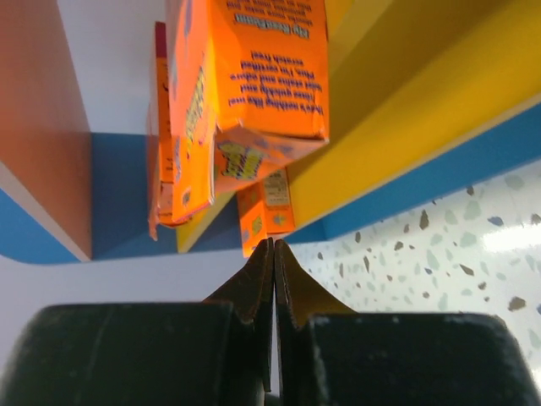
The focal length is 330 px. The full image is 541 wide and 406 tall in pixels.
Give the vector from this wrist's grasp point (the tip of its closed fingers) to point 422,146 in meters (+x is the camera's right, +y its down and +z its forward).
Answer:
(0.109, -0.063, 0.095)

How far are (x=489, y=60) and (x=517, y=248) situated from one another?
0.671ft

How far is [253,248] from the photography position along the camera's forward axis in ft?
1.520

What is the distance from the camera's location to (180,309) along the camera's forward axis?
0.111 feet

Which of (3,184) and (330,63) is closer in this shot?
(330,63)

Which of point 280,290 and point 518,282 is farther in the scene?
point 518,282

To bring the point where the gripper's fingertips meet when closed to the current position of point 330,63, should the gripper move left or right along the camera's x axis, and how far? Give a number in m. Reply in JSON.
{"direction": "right", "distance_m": 0.021}

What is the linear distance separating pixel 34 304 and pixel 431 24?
2.654 feet

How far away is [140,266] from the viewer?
759 mm

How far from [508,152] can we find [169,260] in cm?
69.4

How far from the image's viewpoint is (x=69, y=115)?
32.6 centimetres

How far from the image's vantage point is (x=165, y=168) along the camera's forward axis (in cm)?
24.2

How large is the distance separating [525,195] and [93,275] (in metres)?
0.769

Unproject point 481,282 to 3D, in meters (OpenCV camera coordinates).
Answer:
(0.219, 0.080, 0.352)

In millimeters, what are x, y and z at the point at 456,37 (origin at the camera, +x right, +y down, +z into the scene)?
(117, -111, 214)

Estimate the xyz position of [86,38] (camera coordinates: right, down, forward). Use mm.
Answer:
(-251, -223, 432)

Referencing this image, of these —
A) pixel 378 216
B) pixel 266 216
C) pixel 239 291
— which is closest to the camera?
pixel 239 291

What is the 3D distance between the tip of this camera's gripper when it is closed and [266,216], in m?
0.275

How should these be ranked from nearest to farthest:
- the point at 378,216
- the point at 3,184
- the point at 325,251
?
the point at 3,184 < the point at 378,216 < the point at 325,251

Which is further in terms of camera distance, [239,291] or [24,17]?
[24,17]

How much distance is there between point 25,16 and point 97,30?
27.5 centimetres

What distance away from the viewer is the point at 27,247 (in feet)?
1.427

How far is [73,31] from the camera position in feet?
1.371

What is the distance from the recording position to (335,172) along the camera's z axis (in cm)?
35.0

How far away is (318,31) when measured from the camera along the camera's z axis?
0.106 metres

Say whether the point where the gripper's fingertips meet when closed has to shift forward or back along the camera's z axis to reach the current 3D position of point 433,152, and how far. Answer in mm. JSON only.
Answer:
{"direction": "forward", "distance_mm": 89}

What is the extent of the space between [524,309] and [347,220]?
0.926 feet
